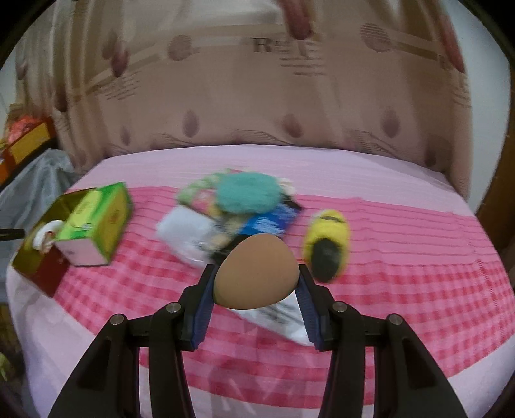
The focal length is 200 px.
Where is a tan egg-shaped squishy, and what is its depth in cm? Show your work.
Position in the image: (258, 275)
Edge pixels: (214, 279), (297, 263)
Apparent span = √((297 − 214)² + (279 − 263)²) = 85 px
True span ≈ 4.4 cm
Distance from the camera = focal length × true span / apparent span = 200 × 4.4 / 85 = 10.4 cm
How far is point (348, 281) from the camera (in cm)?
19.1
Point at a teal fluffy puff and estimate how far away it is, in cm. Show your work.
Position in the image: (240, 192)
Edge pixels: (216, 192), (281, 192)
Apparent span = 281 − 216 = 65 px
True span ≈ 7.9 cm
Distance from the camera = focal length × true span / apparent span = 200 × 7.9 / 65 = 24.3 cm
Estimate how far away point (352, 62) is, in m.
0.301
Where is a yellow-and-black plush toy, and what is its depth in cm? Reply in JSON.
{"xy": [328, 237], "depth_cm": 20.7}
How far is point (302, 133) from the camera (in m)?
0.445
